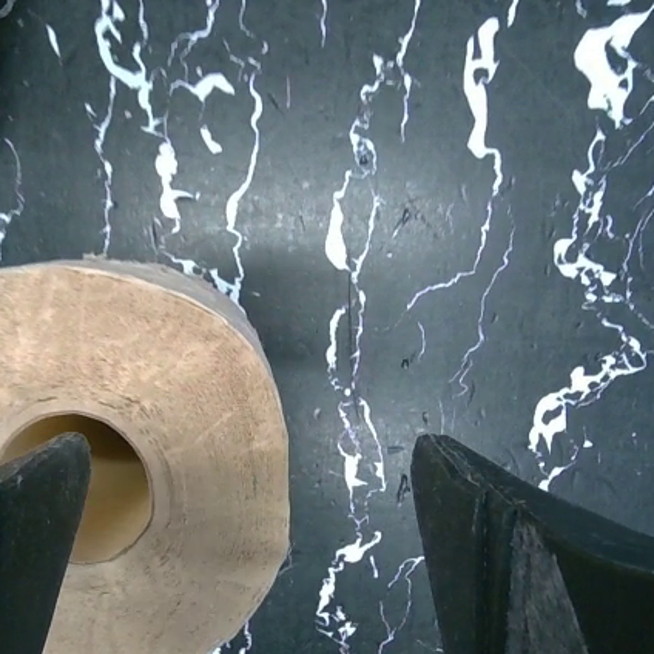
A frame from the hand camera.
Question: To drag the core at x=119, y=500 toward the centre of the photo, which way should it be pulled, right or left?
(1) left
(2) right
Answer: (2)

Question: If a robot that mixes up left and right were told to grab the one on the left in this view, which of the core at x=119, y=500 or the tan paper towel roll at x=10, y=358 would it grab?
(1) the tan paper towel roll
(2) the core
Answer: (2)

